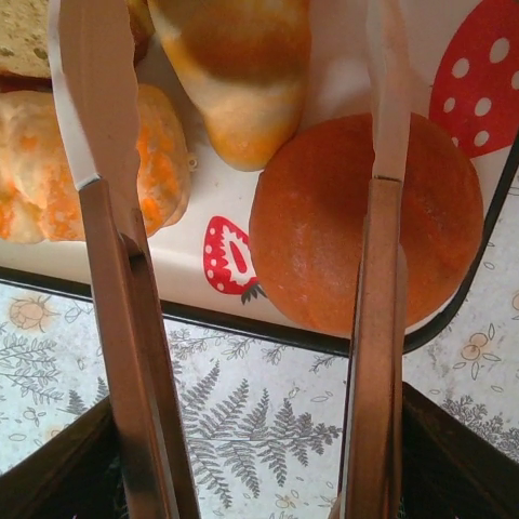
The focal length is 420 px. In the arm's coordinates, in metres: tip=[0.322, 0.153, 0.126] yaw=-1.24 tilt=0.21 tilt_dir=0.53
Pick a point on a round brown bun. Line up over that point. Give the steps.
Round brown bun: at (311, 191)
Where the gripper would land: (267, 291)
Offset right in the image: about 0.016 m
Offset up in the image: about 0.041 m
Image right, in the arm's axes = (cos(yaw), sin(yaw)) = (cos(-1.24), sin(-1.24)) = (0.325, -0.946)
Image up, in the arm's axes = (-sin(yaw), cos(yaw)) = (0.946, 0.325)
Move = offset right * image right + offset up * image up = 0.016 * (0.325, -0.946) + 0.041 * (0.946, 0.325) = (0.044, -0.002) m
New position = tip + move = (0.322, 0.153) + (0.044, -0.002) = (0.366, 0.151) m
Distance to move = sqrt(0.044^2 + (-0.002)^2) = 0.044 m
Lined up to begin with (within 0.02 m)? 0.044 >= 0.02, so no
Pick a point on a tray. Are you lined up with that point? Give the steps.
Tray: at (451, 35)
Where the gripper would land: (267, 291)
Offset right in the image: about 0.076 m
Offset up in the image: about 0.101 m
Image right, in the arm's axes = (cos(yaw), sin(yaw)) = (cos(-1.24), sin(-1.24)) = (0.325, -0.946)
Image up, in the arm's axes = (-sin(yaw), cos(yaw)) = (0.946, 0.325)
Move = offset right * image right + offset up * image up = 0.076 * (0.325, -0.946) + 0.101 * (0.946, 0.325) = (0.120, -0.039) m
New position = tip + move = (0.322, 0.153) + (0.120, -0.039) = (0.442, 0.114) m
Distance to move = sqrt(0.120^2 + (-0.039)^2) = 0.126 m
Lined up (within 0.02 m)? 0.126 >= 0.02, so no
